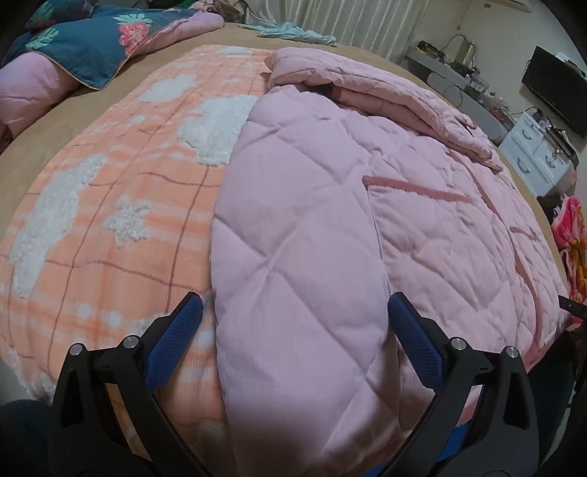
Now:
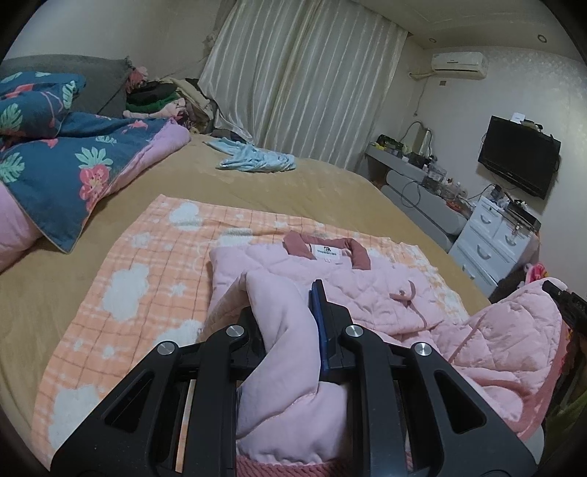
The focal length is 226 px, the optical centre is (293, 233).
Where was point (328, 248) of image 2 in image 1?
hidden
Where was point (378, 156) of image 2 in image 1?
[419, 59]
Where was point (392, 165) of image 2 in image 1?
[434, 68]
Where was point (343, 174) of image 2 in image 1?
[387, 62]
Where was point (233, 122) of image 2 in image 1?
[265, 18]
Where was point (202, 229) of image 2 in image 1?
[253, 57]
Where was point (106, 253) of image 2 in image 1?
[147, 76]
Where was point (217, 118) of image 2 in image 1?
[248, 16]
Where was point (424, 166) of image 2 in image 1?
[466, 75]
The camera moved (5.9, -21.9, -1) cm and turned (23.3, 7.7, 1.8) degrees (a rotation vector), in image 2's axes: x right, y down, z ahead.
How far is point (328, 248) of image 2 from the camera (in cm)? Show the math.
In image 1: hidden, so can't triangulate
Depth ≈ 60.7 cm
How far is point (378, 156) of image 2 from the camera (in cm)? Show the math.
In image 1: (419, 59)
Lens distortion: too large to triangulate
Depth ≈ 257.0 cm
